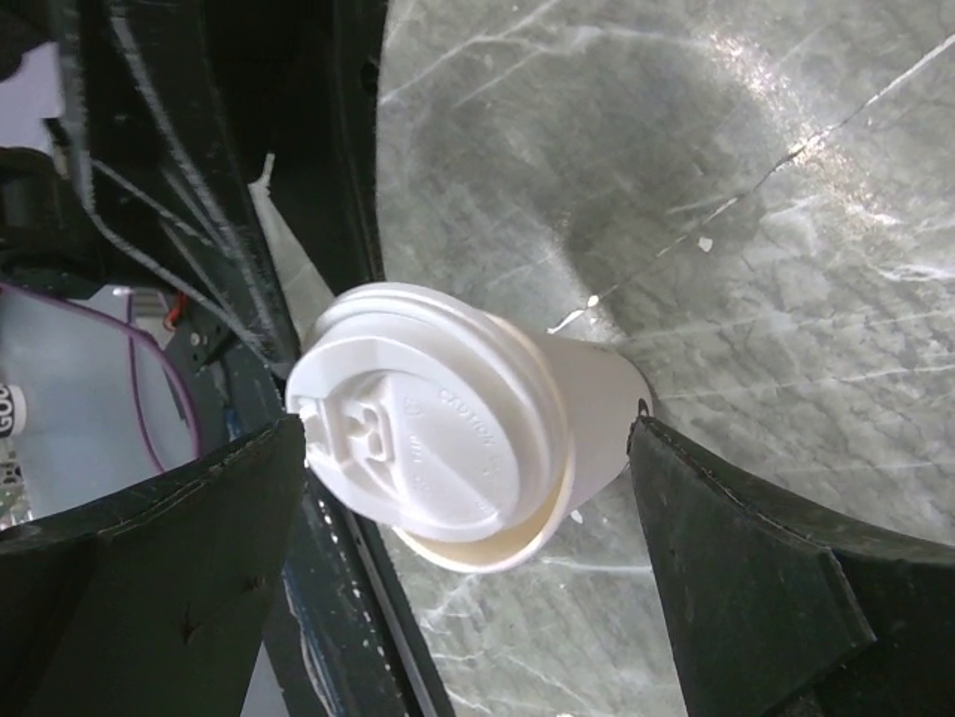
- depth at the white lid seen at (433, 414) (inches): 6.2
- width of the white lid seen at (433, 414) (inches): 3.1
